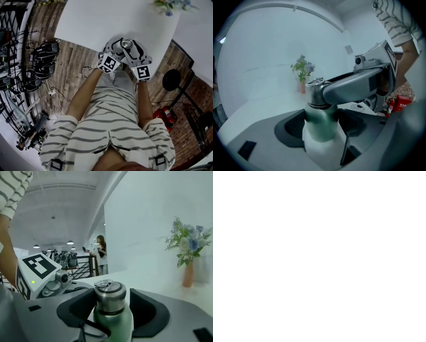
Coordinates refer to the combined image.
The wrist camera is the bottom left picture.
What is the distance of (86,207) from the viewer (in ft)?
9.650

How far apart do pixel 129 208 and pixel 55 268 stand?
87.2 cm

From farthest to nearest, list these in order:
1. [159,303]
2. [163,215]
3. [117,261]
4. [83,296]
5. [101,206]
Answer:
[101,206] > [117,261] > [163,215] > [83,296] > [159,303]

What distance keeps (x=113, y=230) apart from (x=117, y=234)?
0.509 ft

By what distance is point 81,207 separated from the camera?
2883 mm

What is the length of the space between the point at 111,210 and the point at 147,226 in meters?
0.858

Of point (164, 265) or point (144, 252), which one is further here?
point (144, 252)

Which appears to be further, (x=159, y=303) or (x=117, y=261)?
(x=117, y=261)

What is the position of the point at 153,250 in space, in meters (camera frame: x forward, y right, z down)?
(0.453, 0.372, -0.044)

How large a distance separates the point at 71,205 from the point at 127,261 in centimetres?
367.3

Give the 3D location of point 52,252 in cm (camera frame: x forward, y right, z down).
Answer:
(150.5, -146.7, -12.5)

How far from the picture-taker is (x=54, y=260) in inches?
55.78

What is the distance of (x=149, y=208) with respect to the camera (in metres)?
0.420

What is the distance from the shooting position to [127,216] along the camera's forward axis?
70.4cm

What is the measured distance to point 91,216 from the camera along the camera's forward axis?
231.6cm

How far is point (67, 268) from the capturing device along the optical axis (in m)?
1.549

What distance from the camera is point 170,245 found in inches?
8.75
